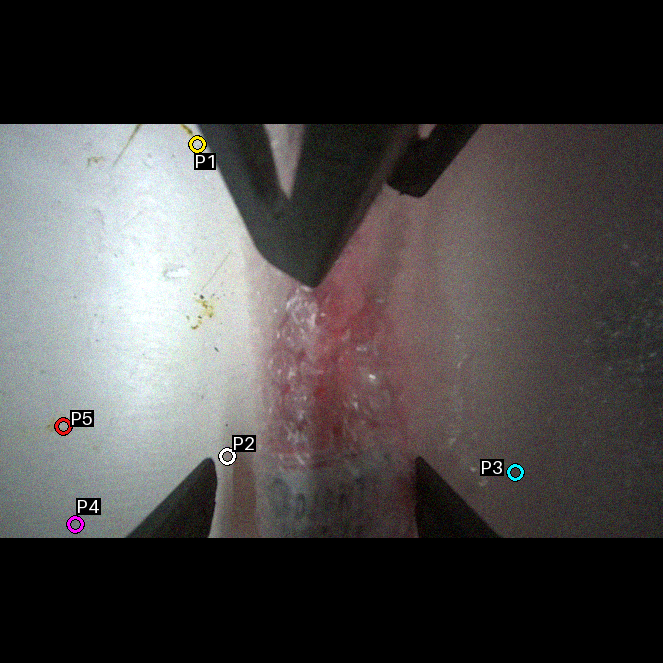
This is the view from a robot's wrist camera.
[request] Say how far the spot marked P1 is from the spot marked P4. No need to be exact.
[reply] Somewhere around 0.16 m.
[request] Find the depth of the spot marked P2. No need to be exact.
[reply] The camera is 0.11 m from the spot marked P2.
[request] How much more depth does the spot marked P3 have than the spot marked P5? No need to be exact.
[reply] It's 0.07 m deeper.
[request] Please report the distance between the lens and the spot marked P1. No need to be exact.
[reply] 0.10 m, roughly.
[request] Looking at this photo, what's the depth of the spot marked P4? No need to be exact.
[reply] That's 0.10 m.
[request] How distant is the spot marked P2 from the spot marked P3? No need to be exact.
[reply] That's roughly 0.18 m.
